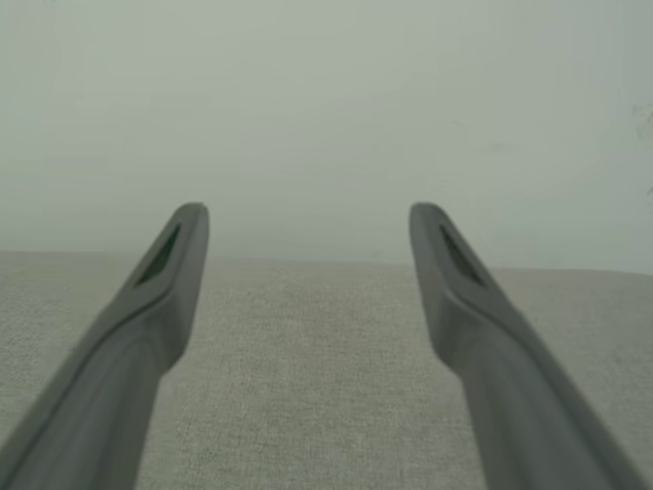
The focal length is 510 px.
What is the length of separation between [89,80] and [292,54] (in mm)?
262

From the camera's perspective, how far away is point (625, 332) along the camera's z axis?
0.395 meters

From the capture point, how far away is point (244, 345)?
364mm

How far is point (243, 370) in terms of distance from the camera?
0.341 metres

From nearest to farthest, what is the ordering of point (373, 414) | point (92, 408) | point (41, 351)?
point (92, 408)
point (373, 414)
point (41, 351)

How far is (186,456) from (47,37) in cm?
54.9

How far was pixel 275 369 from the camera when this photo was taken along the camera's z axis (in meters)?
0.343

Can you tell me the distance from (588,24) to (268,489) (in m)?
0.564

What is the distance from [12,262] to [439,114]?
0.496 meters

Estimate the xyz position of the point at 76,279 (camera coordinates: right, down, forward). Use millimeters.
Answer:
(-225, 31, 446)

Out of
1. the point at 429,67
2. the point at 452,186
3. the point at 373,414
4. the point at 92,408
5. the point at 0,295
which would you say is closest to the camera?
the point at 92,408

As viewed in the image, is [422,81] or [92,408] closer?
[92,408]

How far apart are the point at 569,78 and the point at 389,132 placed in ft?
0.700

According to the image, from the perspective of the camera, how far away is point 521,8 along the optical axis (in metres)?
0.540

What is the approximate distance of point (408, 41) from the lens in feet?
1.843

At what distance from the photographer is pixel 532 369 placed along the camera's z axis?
7.2 centimetres

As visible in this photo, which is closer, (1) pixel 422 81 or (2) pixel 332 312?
(2) pixel 332 312

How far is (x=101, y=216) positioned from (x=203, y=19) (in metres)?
0.312

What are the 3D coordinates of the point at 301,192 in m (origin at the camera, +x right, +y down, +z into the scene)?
(-0.033, -0.069, 0.652)

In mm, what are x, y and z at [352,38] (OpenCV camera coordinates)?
(31, -240, 563)

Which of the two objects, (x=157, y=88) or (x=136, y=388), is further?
(x=157, y=88)

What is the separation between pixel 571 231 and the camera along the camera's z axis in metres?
0.654

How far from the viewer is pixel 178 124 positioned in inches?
24.48
